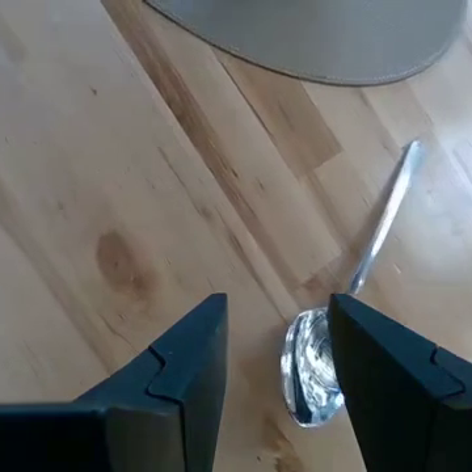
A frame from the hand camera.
Q1. How much further along its pointing direction must the tool tip go to reach the level of the spoon located at (312, 393)? Report lengths in millimeters. Return JSON.
A1. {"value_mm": 64}

Q2. How should I move — left/right, up/down — so the gripper aims at the spoon located at (312, 393)? Report lengths in millimeters. Return JSON. Positive means left and up.
A2. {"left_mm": -22, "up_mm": -82}

